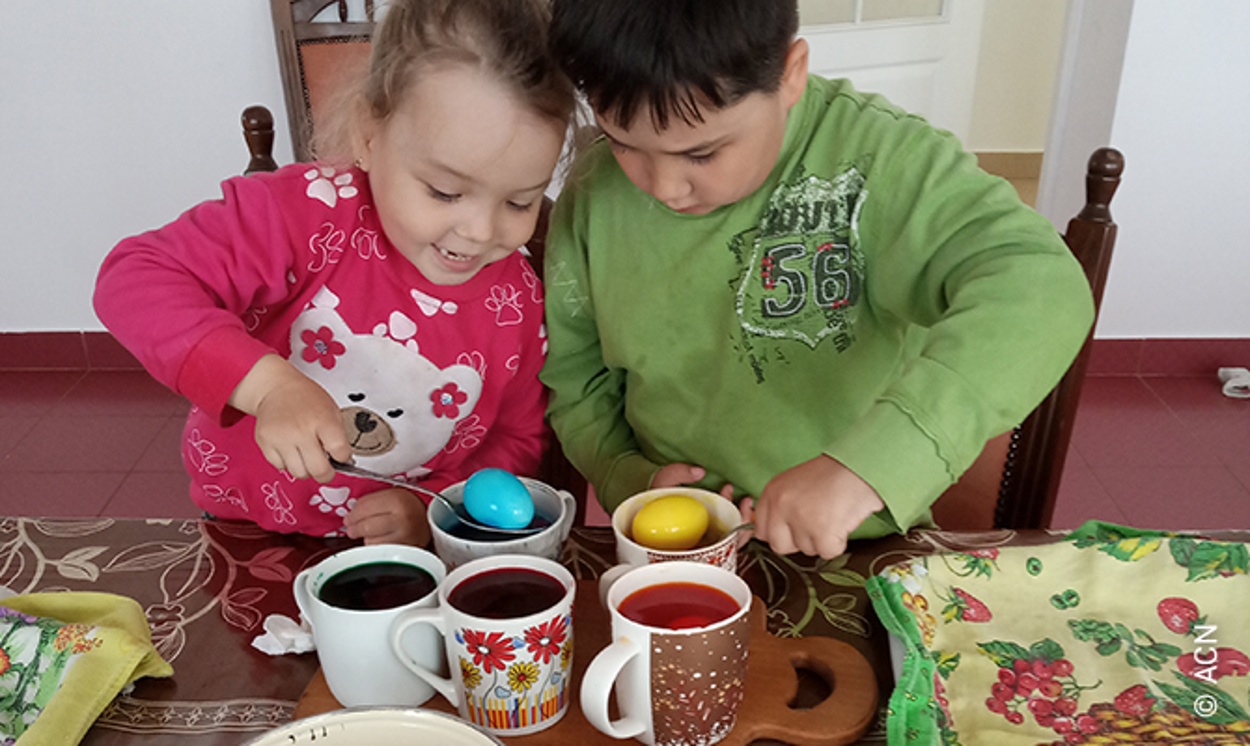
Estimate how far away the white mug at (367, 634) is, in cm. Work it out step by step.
Endpoints: (371, 545), (371, 706)
Physical size ≈ 10.8 cm
Size in pixels = 706 − 545 = 161 px
Focal length ≈ 990 px
Depth = focal length × physical size / size in pixels = 990 × 10.8 / 161 = 66.4 cm
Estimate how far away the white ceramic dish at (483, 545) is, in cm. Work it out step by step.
Endpoints: (429, 527), (576, 513)
Physical size ≈ 11.1 cm
Size in pixels = √((576 − 429)² + (527 − 513)²) = 148 px
Depth = focal length × physical size / size in pixels = 990 × 11.1 / 148 = 74.2 cm
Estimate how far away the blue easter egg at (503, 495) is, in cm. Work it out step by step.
Endpoints: (462, 501), (533, 501)
Physical size ≈ 5.6 cm
Size in pixels = 533 − 462 = 71 px
Depth = focal length × physical size / size in pixels = 990 × 5.6 / 71 = 78.1 cm
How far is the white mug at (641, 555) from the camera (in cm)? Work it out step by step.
Endpoints: (600, 577), (741, 543)
Physical size ≈ 11.0 cm
Size in pixels = √((741 − 600)² + (577 − 543)²) = 145 px
Depth = focal length × physical size / size in pixels = 990 × 11.0 / 145 = 75.1 cm
